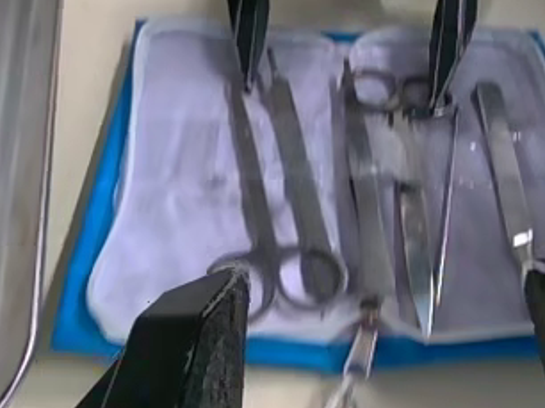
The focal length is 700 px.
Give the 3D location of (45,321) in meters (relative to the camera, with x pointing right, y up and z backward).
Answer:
(-0.068, -0.036, -0.216)

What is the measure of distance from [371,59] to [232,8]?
6.2 cm

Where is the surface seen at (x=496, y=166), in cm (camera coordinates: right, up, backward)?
(8.2, 1.3, -25.1)

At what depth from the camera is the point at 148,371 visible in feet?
0.230

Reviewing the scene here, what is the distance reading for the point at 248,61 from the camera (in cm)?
27.9

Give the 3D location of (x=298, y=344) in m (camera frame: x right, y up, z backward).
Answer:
(0.008, -0.042, -0.207)

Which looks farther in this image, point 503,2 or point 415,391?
point 503,2

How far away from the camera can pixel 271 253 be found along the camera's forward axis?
22.8 centimetres

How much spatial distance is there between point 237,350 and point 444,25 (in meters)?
0.220

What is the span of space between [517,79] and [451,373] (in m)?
0.142

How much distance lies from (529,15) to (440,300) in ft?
0.566

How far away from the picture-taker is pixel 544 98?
10.90 inches

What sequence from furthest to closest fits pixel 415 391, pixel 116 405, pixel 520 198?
pixel 520 198, pixel 415 391, pixel 116 405

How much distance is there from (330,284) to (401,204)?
4.2cm

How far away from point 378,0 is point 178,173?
14.3 centimetres

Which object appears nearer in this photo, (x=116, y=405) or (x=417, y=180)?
(x=116, y=405)

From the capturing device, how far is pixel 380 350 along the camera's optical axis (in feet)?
0.673

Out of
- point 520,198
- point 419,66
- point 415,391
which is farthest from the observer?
point 419,66

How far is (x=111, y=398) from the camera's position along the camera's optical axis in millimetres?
69

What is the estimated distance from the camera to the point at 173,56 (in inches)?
11.67

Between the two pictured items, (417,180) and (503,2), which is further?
(503,2)

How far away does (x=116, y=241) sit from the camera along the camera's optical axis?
232 mm

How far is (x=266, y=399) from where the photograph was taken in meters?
0.199
